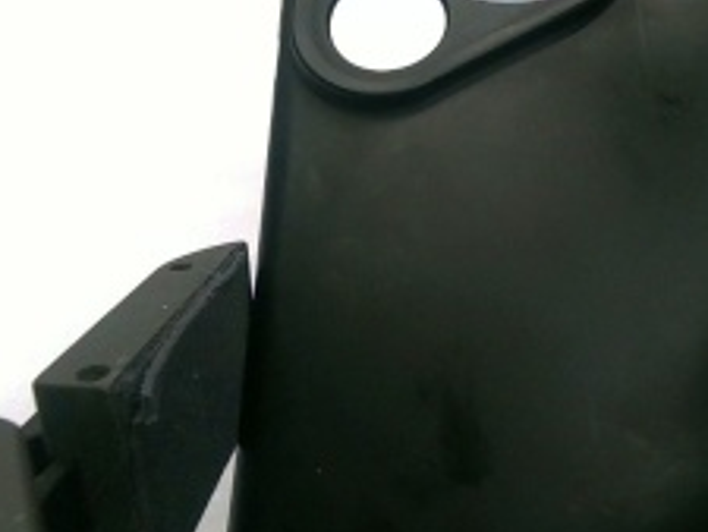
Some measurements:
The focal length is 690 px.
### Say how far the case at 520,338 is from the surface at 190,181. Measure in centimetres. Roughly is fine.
18cm.

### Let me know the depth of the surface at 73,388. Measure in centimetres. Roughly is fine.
7cm.

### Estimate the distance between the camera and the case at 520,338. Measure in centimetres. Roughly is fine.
9cm.

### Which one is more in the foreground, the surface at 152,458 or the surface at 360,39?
The surface at 152,458.

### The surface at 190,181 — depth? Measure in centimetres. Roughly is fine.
25cm.

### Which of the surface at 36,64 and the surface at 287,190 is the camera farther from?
The surface at 36,64.

